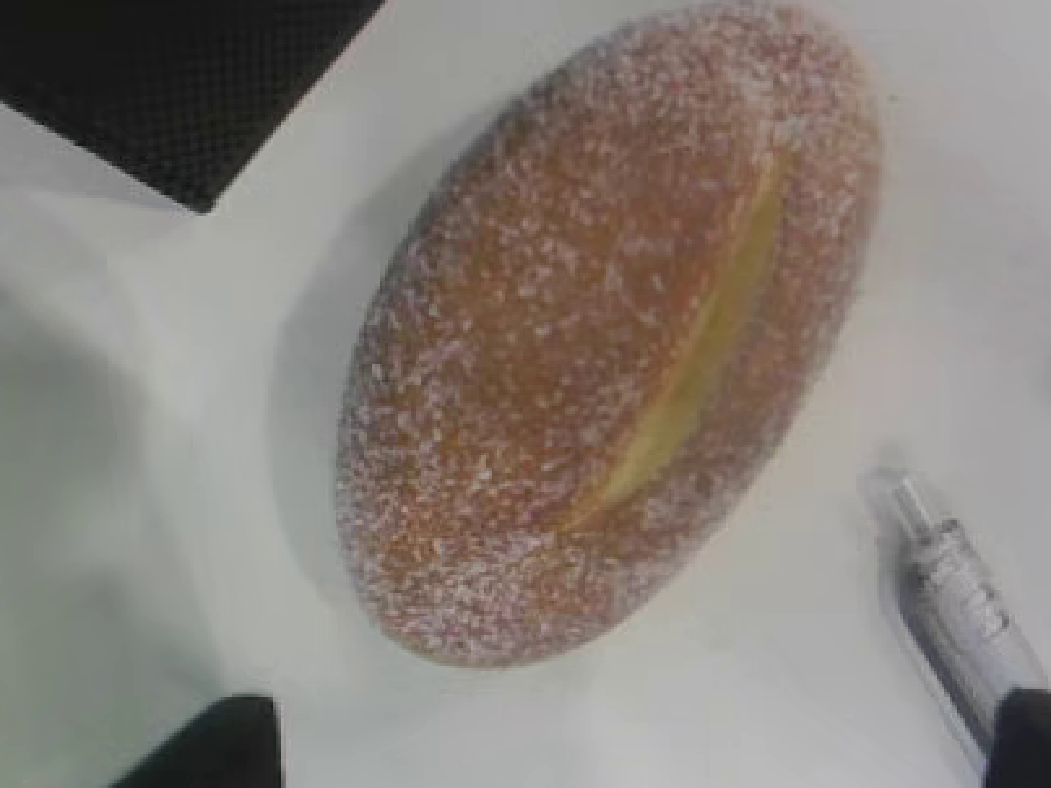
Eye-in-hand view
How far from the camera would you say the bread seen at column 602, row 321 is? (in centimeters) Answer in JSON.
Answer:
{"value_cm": 16.5}
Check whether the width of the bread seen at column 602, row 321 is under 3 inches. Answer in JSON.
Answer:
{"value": true}
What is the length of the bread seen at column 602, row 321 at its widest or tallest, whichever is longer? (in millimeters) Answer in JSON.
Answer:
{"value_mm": 107}
